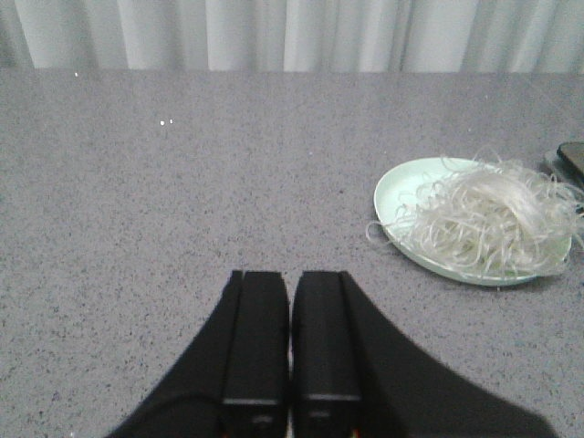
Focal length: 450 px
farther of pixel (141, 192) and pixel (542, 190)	pixel (141, 192)
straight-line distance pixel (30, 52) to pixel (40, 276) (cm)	49.5
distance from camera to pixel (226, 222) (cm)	45.2
